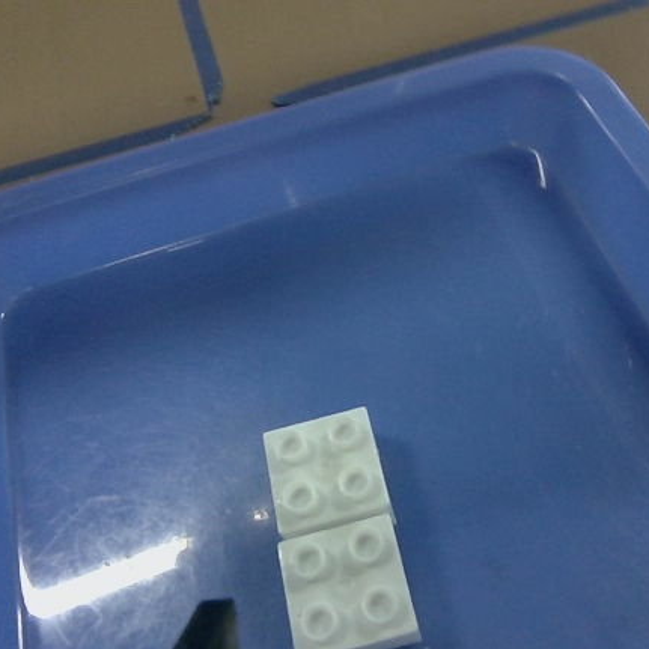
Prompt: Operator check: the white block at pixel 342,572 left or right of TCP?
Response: left

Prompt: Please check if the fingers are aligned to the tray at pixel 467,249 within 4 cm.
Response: no

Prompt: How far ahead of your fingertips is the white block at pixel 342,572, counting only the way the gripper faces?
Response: 2.7 cm

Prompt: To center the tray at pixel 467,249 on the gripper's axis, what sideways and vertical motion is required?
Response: right by 1.5 cm and up by 8.8 cm

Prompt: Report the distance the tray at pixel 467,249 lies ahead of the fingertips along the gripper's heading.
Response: 11.4 cm

